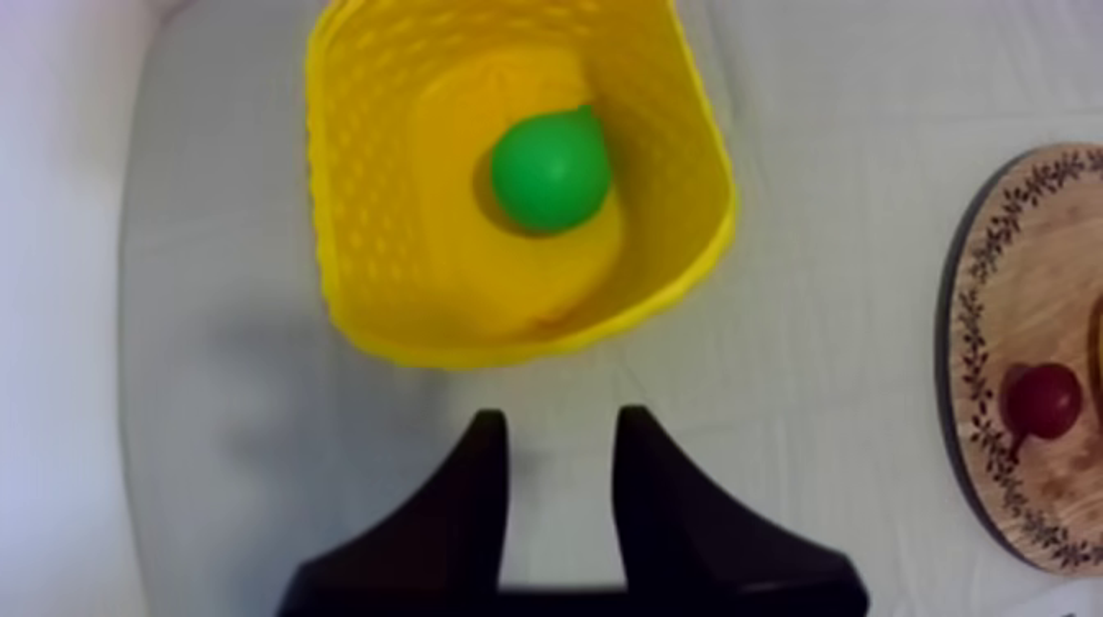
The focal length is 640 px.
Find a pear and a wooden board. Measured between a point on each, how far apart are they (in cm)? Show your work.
Pear: at (550, 169), depth ≈ 33.7 cm
Wooden board: at (985, 312), depth ≈ 34.6 cm
Difference across the image ≈ 29.6 cm
Depth difference = 34.6 − 33.7 = 0.9 cm
Straight-line distance = √(difference across the image² + depth difference²) = √(29.6² + 0.9²) = 29.6 cm
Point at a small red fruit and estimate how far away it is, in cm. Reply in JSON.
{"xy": [1043, 401], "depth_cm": 30.7}
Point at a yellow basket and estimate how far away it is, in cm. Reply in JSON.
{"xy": [353, 246], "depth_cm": 30.2}
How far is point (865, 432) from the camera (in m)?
0.35
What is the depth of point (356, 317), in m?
0.28
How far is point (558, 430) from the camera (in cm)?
37.7
